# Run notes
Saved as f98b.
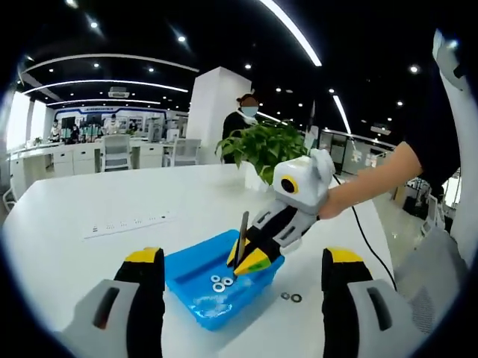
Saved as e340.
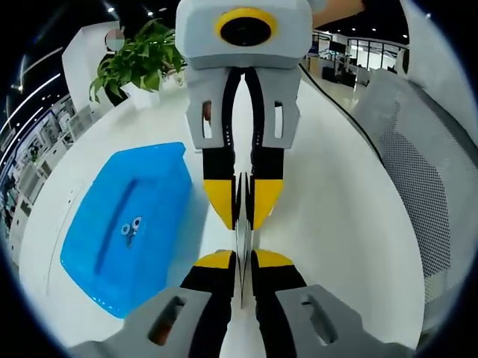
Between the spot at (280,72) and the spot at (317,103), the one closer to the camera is the spot at (280,72).
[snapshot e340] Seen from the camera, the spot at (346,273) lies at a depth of 0.10 meters.
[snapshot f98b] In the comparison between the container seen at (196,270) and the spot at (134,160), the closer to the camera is the container seen at (196,270).
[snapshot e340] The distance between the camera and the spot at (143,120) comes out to 0.38 meters.
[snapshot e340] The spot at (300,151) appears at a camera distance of 0.21 meters.
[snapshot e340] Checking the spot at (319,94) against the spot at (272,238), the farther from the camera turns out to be the spot at (319,94).
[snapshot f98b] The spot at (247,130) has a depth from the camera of 0.73 meters.
